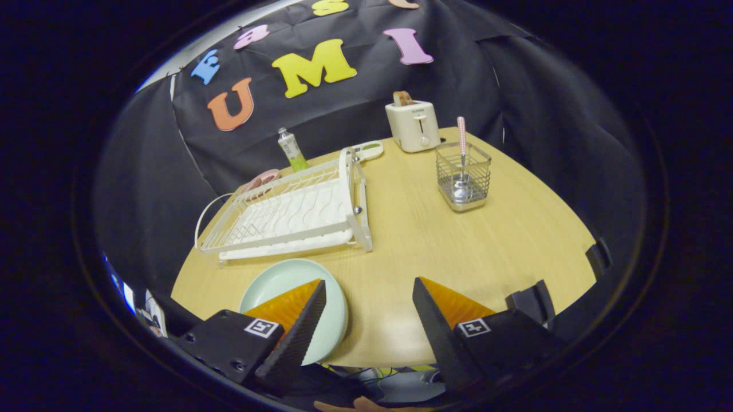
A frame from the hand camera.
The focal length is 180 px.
Query: Compare the depth of the point at (491, 226) and the point at (227, 151); which is closer to the camera?
Result: the point at (491, 226)
Query: Locate any basket with one point.
Result: (462, 174)
Query: Give a pixel on the dish rack, and its distance along the optical axis in inches.
Result: (298, 212), 16.3 inches
